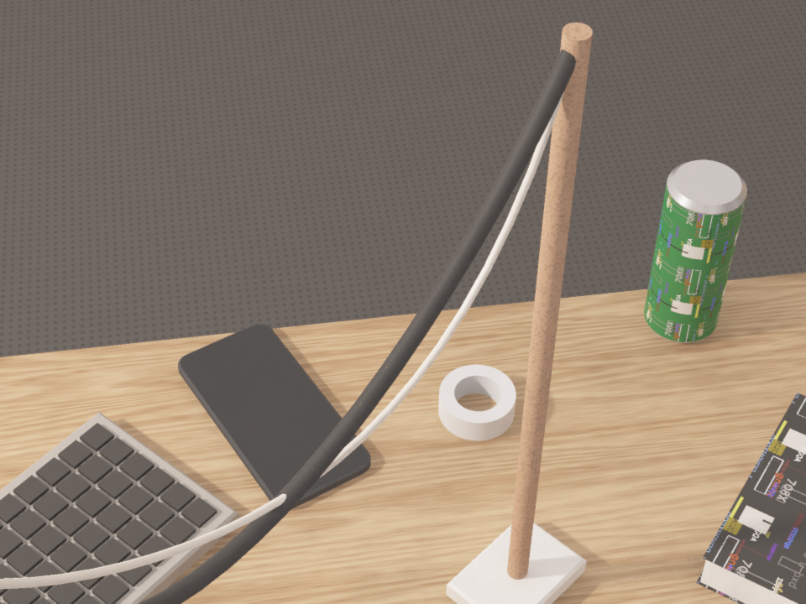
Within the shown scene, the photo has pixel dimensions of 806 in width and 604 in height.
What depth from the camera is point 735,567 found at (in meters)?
0.951

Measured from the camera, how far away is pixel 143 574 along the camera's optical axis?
957mm

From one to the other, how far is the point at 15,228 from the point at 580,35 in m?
1.615

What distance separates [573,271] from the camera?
2.114 metres

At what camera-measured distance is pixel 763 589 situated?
947 millimetres

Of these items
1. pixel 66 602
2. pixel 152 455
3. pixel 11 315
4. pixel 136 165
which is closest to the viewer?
pixel 66 602

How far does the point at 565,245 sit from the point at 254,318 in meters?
1.322

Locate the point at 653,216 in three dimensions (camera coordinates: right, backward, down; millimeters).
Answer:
(352, -2191, -121)

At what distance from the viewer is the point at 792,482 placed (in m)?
0.996

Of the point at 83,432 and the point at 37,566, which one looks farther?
the point at 83,432

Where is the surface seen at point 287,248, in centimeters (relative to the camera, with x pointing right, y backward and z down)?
(-15.8, -213.9, -7.3)

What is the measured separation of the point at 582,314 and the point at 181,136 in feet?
4.186

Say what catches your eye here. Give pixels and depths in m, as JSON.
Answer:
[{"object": "phone", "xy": [268, 409], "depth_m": 1.060}]

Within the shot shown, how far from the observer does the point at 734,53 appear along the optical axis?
8.043 ft

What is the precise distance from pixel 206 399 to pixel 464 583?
22.9 centimetres

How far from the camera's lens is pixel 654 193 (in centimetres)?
222.4

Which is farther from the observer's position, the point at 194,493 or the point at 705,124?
the point at 705,124

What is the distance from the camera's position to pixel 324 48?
245.0 centimetres
